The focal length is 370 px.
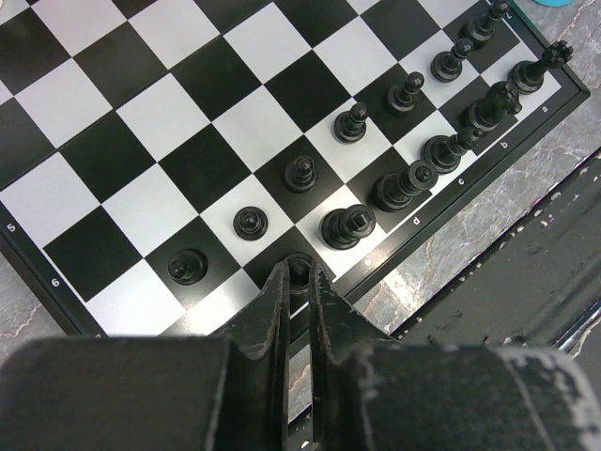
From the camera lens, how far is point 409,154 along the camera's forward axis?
0.183m

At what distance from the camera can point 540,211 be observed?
204mm

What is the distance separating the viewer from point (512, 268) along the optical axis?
0.199 meters

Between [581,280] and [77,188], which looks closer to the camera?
[77,188]

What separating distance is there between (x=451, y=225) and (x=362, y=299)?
6.3 centimetres

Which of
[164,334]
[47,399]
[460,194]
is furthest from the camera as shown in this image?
[460,194]

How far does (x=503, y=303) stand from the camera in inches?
7.72

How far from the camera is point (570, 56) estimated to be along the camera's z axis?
0.168 m

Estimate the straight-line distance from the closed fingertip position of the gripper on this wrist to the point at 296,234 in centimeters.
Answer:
2.9

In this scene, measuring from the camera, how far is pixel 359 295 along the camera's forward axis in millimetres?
174

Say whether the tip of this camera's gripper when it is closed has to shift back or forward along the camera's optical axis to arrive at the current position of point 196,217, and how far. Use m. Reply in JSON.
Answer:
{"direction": "forward", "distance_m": 0.020}

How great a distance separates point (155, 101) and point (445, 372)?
17.9 cm

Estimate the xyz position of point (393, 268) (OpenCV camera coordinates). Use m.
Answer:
(0.042, 0.020, 0.177)

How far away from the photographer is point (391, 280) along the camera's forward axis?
0.630 feet

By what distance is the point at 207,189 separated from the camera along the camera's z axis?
0.562 ft

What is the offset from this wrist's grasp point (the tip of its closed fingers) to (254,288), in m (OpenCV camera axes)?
(-0.022, 0.009, 0.019)

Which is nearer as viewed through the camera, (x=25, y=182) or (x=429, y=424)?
(x=429, y=424)

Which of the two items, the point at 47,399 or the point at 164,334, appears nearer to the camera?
the point at 47,399

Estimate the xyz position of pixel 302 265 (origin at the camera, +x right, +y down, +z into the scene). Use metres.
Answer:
(-0.002, 0.017, 0.162)

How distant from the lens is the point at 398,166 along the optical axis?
7.15 inches

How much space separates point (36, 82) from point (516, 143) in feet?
0.775

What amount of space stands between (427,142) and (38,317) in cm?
20.5

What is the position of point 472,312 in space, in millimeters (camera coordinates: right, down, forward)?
(88, 46, 194)

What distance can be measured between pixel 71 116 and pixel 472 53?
0.663 feet

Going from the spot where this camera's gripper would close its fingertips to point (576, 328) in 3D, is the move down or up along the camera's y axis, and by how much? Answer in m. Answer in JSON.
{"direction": "down", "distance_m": 0.036}

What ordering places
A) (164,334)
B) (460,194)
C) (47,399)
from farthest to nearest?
(460,194), (164,334), (47,399)

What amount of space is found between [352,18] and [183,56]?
0.287ft
